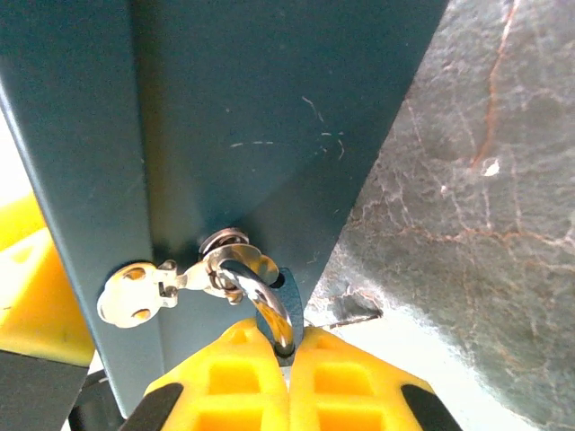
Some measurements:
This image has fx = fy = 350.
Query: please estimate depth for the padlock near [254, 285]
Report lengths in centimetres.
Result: 8.1 cm
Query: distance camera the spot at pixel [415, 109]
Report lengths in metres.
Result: 0.080 m
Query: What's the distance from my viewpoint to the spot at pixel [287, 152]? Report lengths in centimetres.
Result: 8.0 cm
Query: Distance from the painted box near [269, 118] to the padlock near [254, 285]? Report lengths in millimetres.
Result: 37 mm
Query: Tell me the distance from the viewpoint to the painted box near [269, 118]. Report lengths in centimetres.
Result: 7.1 cm
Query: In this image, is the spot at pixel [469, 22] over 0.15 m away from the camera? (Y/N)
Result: N
